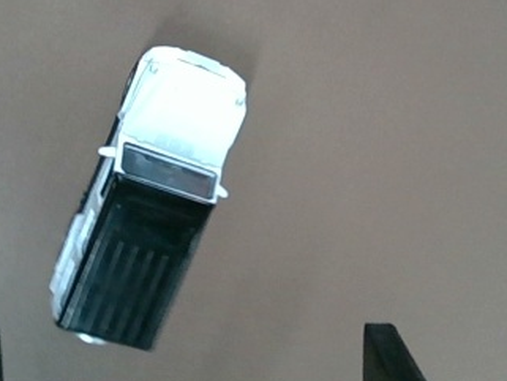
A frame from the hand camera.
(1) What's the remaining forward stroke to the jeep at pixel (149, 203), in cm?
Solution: approx. 8.7 cm
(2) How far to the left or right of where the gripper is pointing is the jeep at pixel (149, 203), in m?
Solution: 0.020 m to the left
